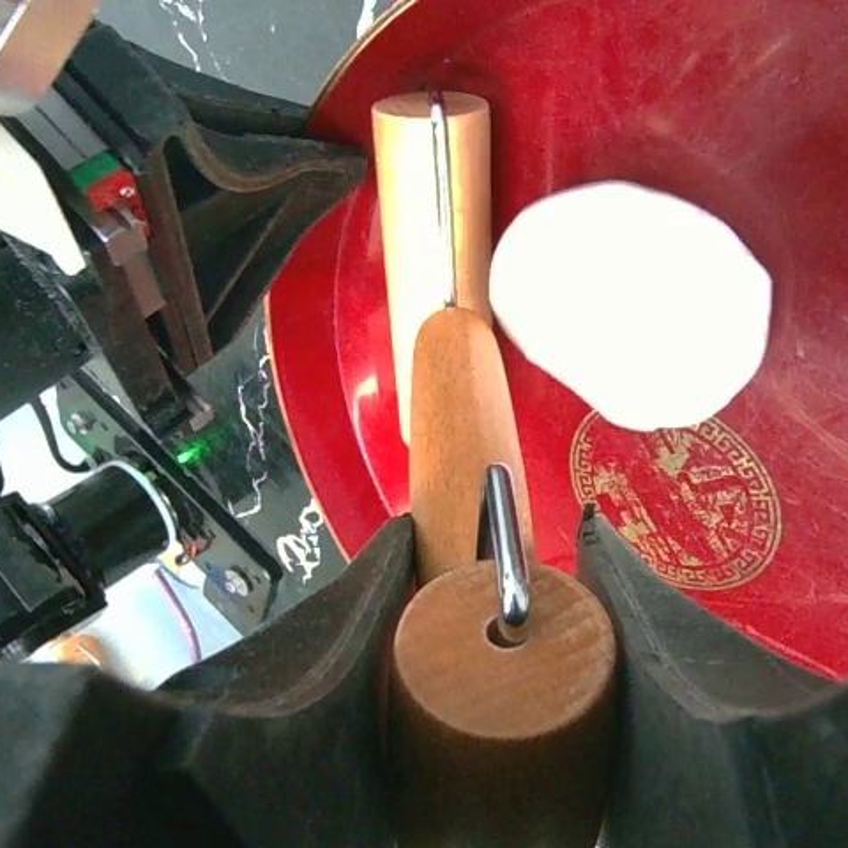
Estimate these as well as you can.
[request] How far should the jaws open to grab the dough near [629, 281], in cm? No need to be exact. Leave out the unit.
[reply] 7
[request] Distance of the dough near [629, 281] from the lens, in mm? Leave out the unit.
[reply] 190
